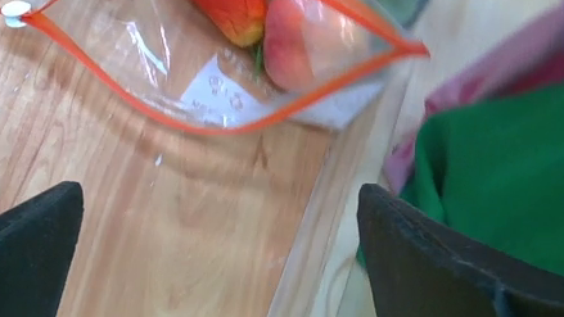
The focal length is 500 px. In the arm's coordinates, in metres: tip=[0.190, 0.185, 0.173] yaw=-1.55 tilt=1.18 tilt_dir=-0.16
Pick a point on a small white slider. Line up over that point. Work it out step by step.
Small white slider: pixel (16, 13)
Where the gripper would land: (118, 233)
Offset right in the image ≈ -0.069 m
Offset up in the image ≈ 0.114 m
Image right, in the arm's axes = (cos(yaw), sin(yaw)) = (cos(-1.55), sin(-1.55)) = (0.021, -1.000)
Image up, in the arm's axes = (-sin(yaw), cos(yaw)) = (1.000, 0.021)
Move = offset right · image right + offset up · image up = -0.069 · (0.021, -1.000) + 0.114 · (1.000, 0.021) = (0.113, 0.071) m
New position = tip + move = (0.190, 0.185) + (0.113, 0.071) = (0.303, 0.256) m
Length of the move = √(0.113² + 0.071²) = 0.133 m
Already lined up (within 0.02 m)? 0.133 ≥ 0.02, so no
